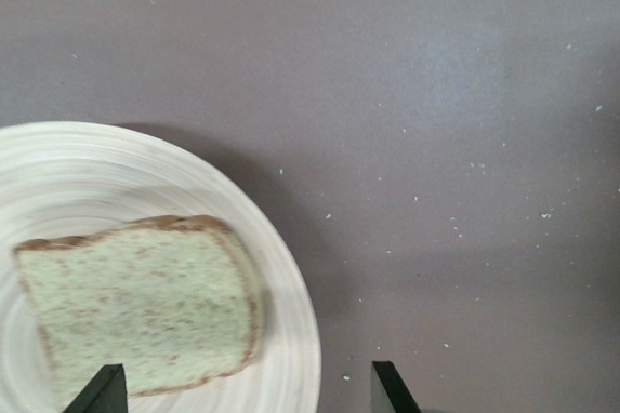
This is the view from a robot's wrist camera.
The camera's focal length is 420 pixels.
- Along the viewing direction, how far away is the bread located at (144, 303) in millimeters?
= 237
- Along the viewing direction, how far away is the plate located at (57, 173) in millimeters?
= 246
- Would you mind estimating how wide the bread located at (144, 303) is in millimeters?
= 129
